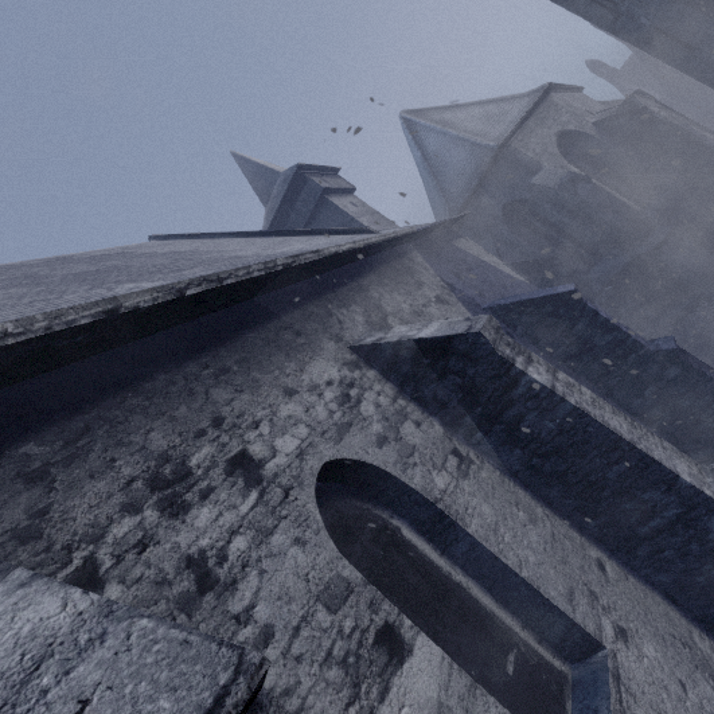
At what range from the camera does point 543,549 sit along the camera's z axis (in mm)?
4239

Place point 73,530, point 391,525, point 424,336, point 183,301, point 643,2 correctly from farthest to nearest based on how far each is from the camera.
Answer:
point 643,2
point 424,336
point 391,525
point 183,301
point 73,530

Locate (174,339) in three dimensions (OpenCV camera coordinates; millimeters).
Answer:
(-1640, -166, 3791)

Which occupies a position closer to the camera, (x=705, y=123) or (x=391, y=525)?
(x=391, y=525)

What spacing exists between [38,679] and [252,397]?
8.17 feet

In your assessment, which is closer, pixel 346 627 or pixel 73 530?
pixel 73 530

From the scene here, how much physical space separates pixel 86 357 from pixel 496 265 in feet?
41.3

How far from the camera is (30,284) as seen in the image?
19.2 ft

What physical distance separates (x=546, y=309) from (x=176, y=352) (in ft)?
22.2

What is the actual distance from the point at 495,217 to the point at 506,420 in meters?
11.8

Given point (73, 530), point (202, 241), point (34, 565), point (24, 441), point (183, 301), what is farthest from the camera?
point (202, 241)

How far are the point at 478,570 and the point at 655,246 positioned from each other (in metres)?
11.7

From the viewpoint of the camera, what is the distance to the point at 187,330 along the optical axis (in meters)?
3.96

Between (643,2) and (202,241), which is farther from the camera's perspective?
(202,241)

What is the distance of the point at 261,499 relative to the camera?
10.2 ft

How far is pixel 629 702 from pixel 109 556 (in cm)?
385

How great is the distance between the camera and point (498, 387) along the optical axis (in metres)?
4.54

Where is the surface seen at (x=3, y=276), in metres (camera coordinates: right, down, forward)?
(-5.91, -1.36, 6.91)

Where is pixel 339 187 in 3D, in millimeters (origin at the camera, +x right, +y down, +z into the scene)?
(-889, -8457, 20821)

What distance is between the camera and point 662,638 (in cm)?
417

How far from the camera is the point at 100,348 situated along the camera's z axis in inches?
127

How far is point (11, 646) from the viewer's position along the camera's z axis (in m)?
1.51

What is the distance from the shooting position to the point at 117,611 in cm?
156
